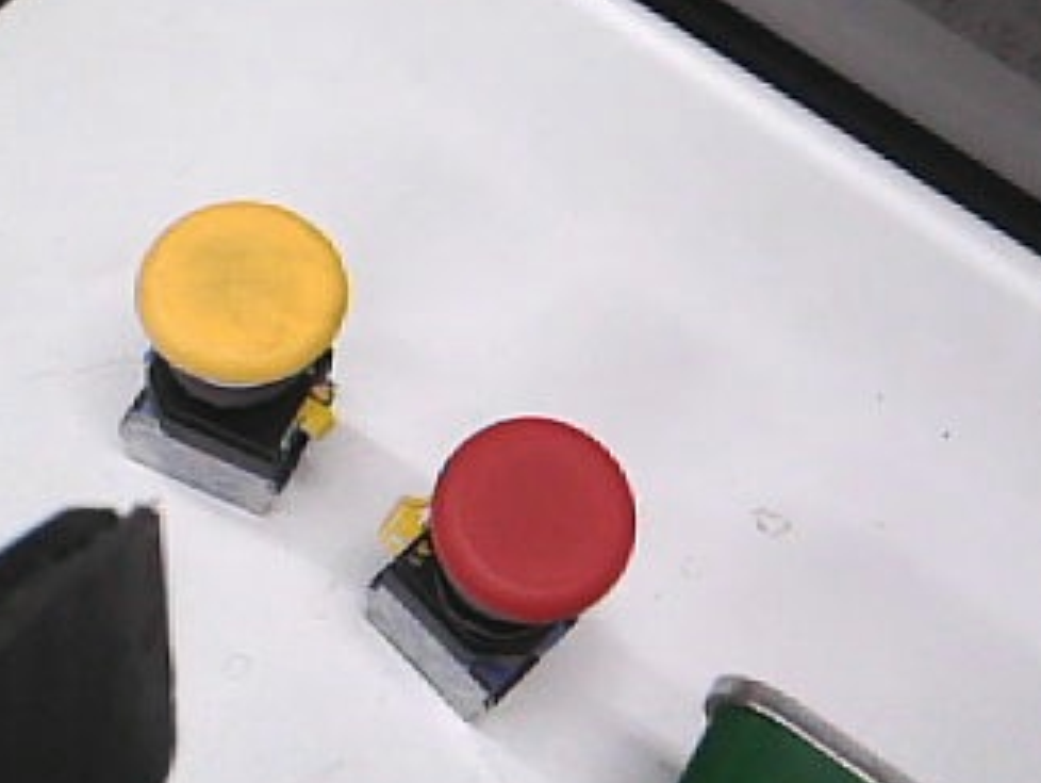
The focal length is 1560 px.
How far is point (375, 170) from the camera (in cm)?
40.3
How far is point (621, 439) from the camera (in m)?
0.382
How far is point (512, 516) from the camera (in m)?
0.285
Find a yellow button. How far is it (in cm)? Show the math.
Location: (244, 282)
Endpoints: (138, 294), (346, 294)
Apparent size = 346 - 138 = 208 px
Physical size ≈ 3.7 cm
Depth = focal length × physical size / apparent size = 1560 × 3.7 / 208 = 27.8 cm
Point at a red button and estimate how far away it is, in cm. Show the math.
Location: (534, 512)
Endpoints: (533, 417), (533, 621)
Apparent size = 621 - 417 = 204 px
Physical size ≈ 3.8 cm
Depth = focal length × physical size / apparent size = 1560 × 3.8 / 204 = 29.1 cm
